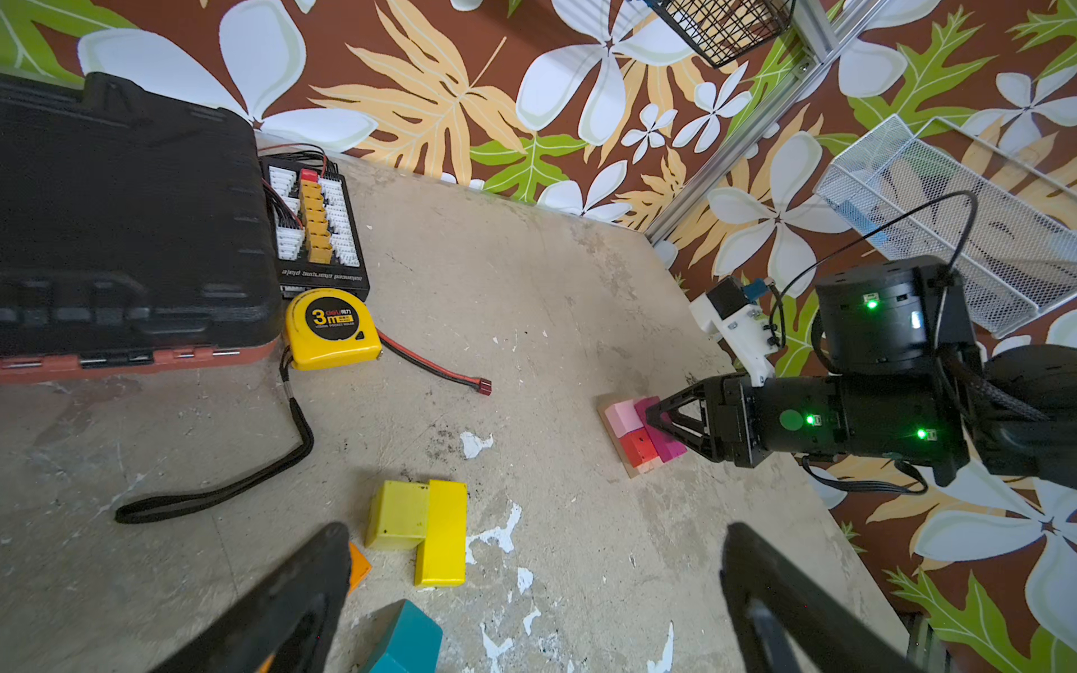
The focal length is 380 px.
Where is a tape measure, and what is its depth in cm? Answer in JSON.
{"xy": [331, 330], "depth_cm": 26.8}
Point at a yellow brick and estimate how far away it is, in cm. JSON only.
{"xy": [394, 529], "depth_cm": 21.9}
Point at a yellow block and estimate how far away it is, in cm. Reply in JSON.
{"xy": [439, 559], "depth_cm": 23.6}
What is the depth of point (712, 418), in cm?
32.2
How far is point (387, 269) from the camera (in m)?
0.363
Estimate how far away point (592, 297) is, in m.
0.542
